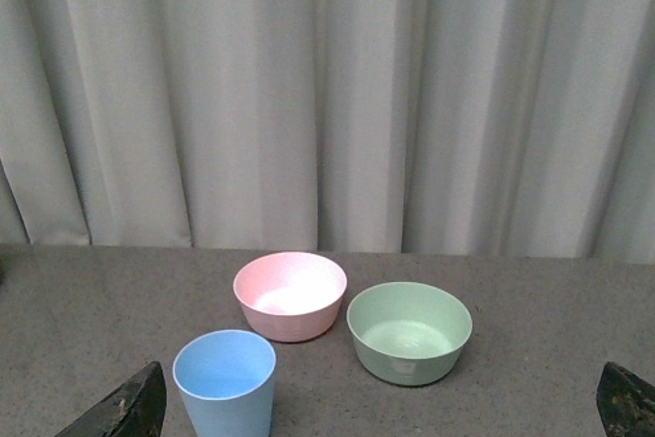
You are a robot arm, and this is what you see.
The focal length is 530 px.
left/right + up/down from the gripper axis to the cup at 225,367 9.5 cm to the left, 23.2 cm down
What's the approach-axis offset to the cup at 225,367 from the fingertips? Approximately 26.1 cm
